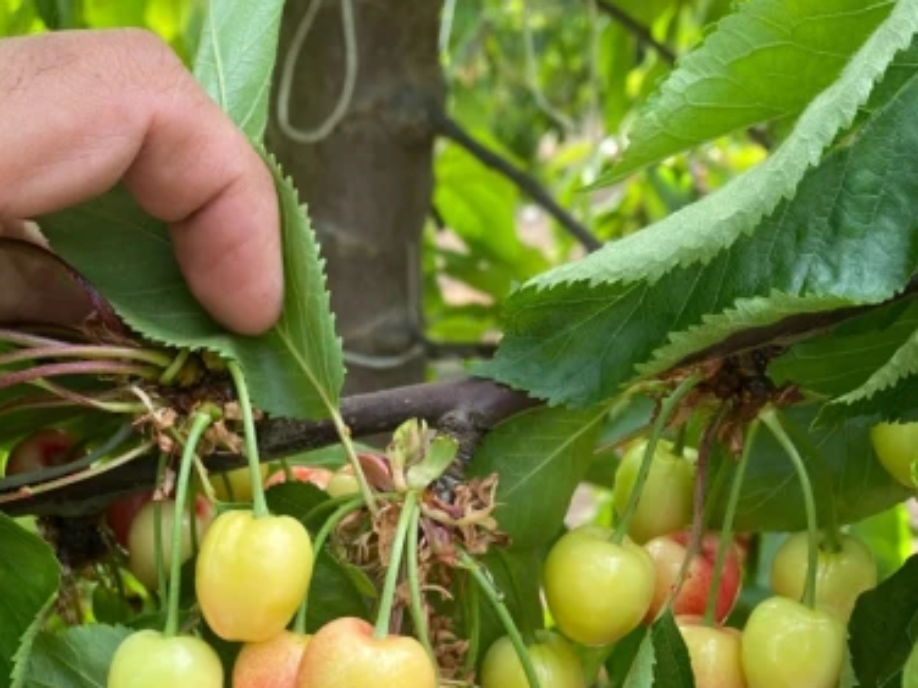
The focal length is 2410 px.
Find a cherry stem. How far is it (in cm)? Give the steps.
Location: (179, 518)
Edge pixels: (167, 635), (198, 413)
Size in the image = √((198 − 167)² + (635 − 413)²) = 224 px
Actual size ≈ 3.9 cm
Distance = focal length × actual size ÷ size in the image = 2410 × 3.9 ÷ 224 = 42.0 cm
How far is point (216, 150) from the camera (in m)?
0.42
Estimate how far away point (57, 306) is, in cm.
49.1
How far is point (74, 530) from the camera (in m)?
0.49
